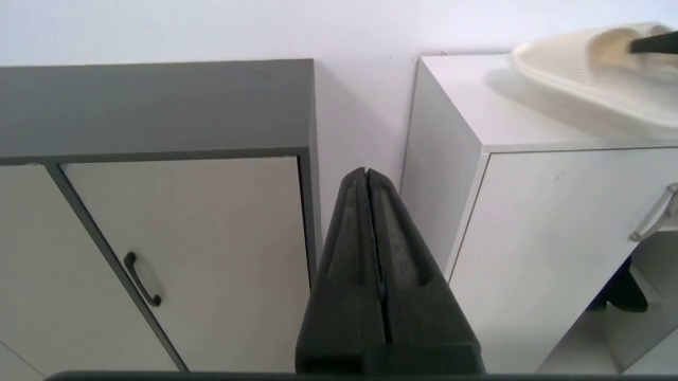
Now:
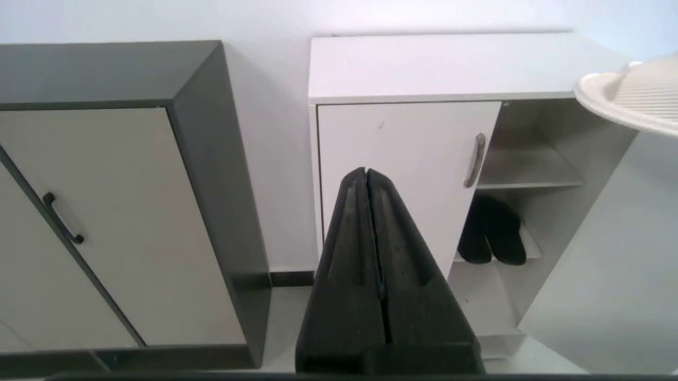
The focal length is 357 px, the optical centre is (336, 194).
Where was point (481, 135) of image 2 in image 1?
[674, 186]
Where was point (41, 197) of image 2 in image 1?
[122, 258]
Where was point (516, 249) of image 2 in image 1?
[634, 295]
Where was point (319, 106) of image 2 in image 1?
[492, 155]
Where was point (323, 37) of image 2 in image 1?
[433, 56]
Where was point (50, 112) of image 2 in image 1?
[150, 164]
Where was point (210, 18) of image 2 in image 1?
[303, 34]
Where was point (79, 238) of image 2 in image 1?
[157, 300]
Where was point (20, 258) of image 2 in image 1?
[82, 319]
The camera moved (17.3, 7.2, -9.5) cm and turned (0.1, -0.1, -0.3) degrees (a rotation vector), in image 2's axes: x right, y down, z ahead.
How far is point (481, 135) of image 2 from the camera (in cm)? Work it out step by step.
Match in image 1: (674, 186)
Lens distortion: small
With the camera's turn undone = (674, 186) rotated by (-0.1, 0.1, 0.3) degrees = (675, 188)
Shift in x = 675 - 481 = 194 px
Pixels from centre = 675 - 336 = 339 px
Depth = (focal length × move right - pixels from centre × move ahead) / shift = (357 × 17.3 - 339 × (-9.5)) / 194 = (6176.1 - (-3220.5)) / 194 = 9396.6 / 194 = 48.4 cm
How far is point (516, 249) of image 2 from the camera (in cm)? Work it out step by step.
Match in image 1: (634, 295)
Lens distortion: small
With the camera's turn undone = (634, 295) rotated by (-0.1, 0.1, 0.3) degrees = (635, 297)
Shift in x = 635 - 516 = 119 px
Pixels from centre = 635 - 336 = 299 px
Depth = (focal length × move right - pixels from centre × move ahead) / shift = (357 × 17.3 - 299 × (-9.5)) / 119 = (6176.1 - (-2840.5)) / 119 = 9016.6 / 119 = 75.8 cm
